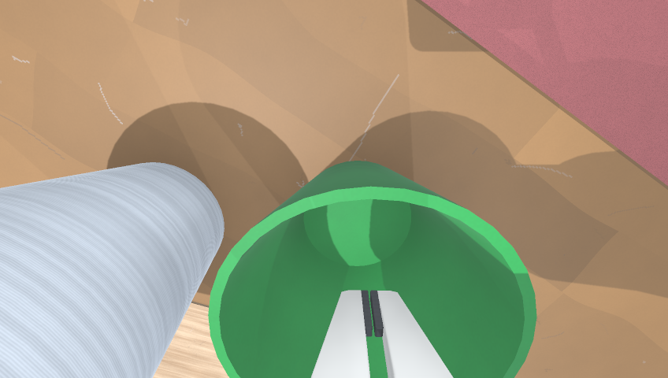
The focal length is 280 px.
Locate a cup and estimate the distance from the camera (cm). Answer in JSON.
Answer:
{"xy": [369, 253], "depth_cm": 15.3}

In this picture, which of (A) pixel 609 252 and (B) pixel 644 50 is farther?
(B) pixel 644 50

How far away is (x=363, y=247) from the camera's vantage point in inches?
5.97

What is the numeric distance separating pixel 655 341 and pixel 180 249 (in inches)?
10.54

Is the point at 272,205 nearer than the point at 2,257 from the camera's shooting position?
No

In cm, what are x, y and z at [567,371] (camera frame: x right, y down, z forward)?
(14.9, 11.6, 18.1)

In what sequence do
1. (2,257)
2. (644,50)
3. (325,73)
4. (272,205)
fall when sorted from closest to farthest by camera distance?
(2,257), (325,73), (272,205), (644,50)

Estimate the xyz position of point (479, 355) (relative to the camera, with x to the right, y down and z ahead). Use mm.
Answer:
(46, 52, 89)

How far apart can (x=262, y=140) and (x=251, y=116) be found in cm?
1.2

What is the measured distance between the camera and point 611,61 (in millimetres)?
904

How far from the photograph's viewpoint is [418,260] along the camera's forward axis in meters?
0.133

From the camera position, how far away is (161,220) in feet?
0.340

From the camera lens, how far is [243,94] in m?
0.132

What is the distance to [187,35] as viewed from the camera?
12.4 centimetres

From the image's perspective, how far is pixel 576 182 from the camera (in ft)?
0.458

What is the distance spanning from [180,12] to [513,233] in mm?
191

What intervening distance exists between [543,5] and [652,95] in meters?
0.487

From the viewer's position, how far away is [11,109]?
13.8cm
